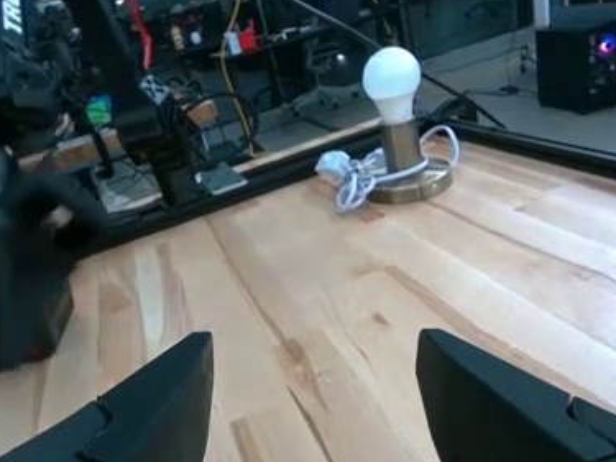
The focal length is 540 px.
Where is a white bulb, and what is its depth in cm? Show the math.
Pixel: (390, 69)
Edge pixels: (391, 46), (391, 124)
Span in the image = 124 - 46 = 78 px
True span ≈ 8.2 cm
Distance from the camera = focal length * true span / span in the image = 540 * 8.2 / 78 = 56.8 cm
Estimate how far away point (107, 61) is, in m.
0.594
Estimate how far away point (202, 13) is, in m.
3.693
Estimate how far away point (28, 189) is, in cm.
31.0
